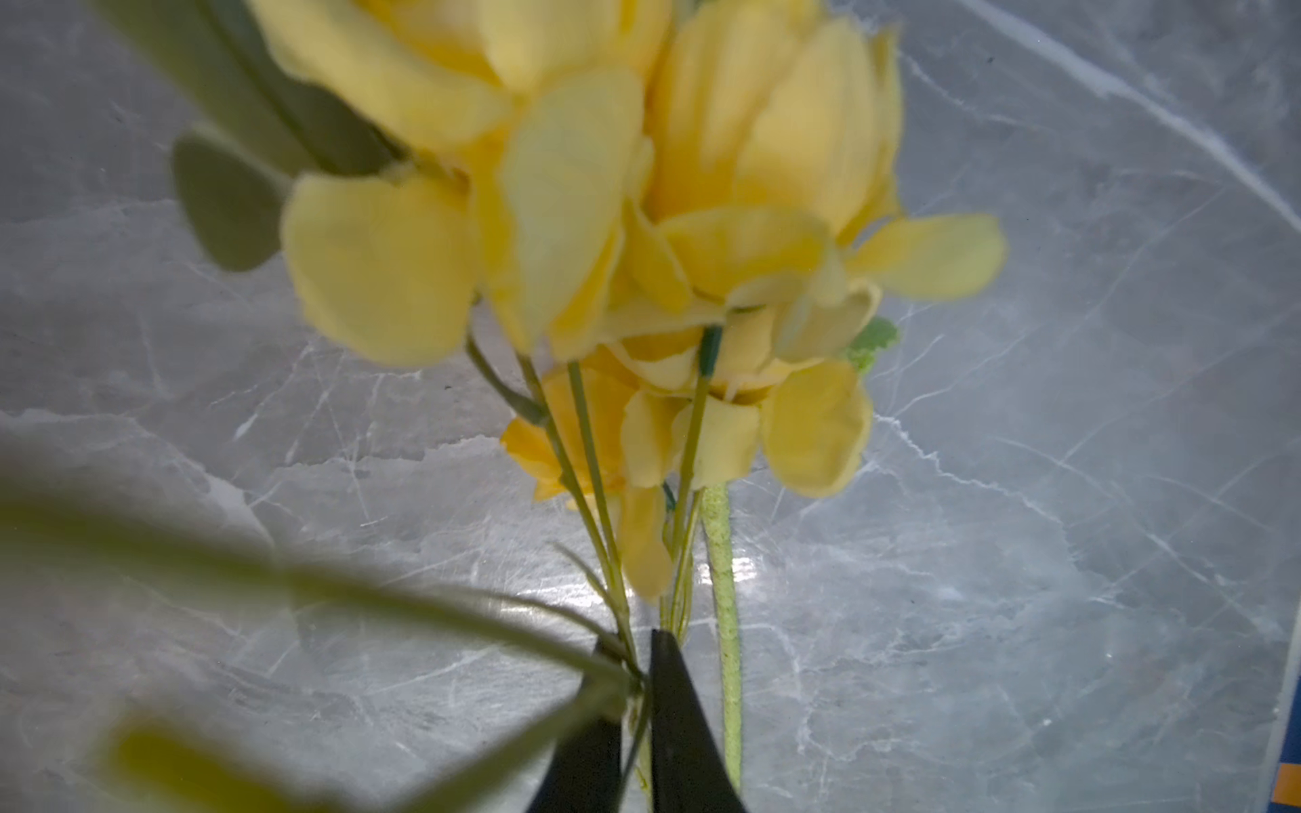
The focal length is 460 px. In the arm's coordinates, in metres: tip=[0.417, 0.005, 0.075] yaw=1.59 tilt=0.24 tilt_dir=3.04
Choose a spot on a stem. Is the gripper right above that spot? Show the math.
Stem: at (715, 512)
Where the gripper would land: (634, 511)
Error right in the picture ≈ 0.028 m
Error up in the picture ≈ 0.001 m
Picture right, in the arm's axes = (cos(yaw), sin(yaw)) = (cos(1.59), sin(1.59)) = (-0.019, 1.000)
Picture up, in the arm's axes = (-sin(yaw), cos(yaw)) = (-1.000, -0.019)
Move = error right * picture right + error up * picture up = 0.028 * (-0.019, 1.000) + 0.001 * (-1.000, -0.019) = (-0.002, 0.028) m
Target = tip + move = (0.417, 0.005) + (-0.002, 0.028) = (0.415, 0.033) m
Distance to move = sqrt((-0.002)^2 + 0.028^2) = 0.028 m
Lined up (within 0.02 m)? 0.028 >= 0.02, so no
